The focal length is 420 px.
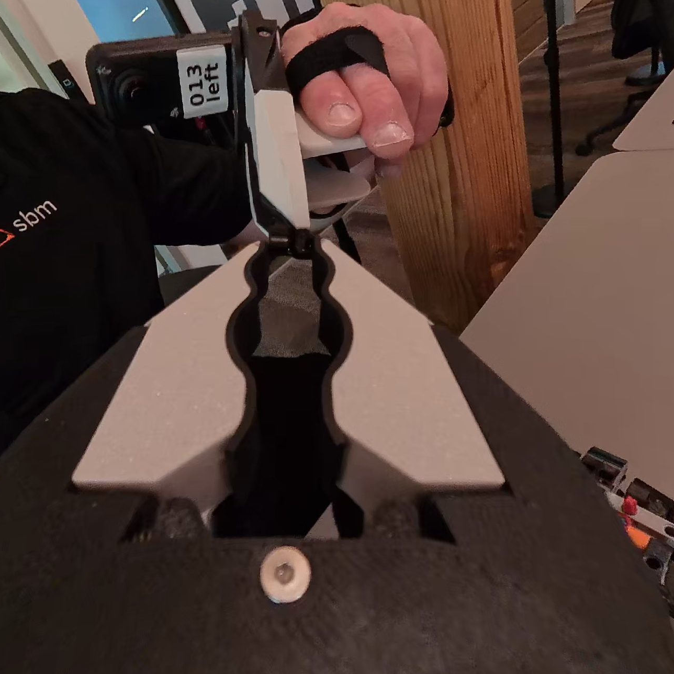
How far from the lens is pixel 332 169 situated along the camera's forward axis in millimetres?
207

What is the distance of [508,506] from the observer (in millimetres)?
68

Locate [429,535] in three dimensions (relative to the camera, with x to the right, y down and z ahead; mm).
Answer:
(13, 28, 68)

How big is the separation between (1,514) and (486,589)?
64 millimetres

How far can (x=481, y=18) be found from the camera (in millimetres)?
502

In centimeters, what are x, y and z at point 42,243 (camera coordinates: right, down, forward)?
(-22.9, -7.3, 29.2)

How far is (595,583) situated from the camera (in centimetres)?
6.1

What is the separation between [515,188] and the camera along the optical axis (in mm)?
680

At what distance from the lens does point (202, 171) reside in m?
0.401

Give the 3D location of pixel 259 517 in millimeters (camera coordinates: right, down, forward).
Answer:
(-74, 153, 389)

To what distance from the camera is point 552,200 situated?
1.803m

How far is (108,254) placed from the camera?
0.331 m

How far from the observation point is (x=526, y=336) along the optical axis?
1.280 feet
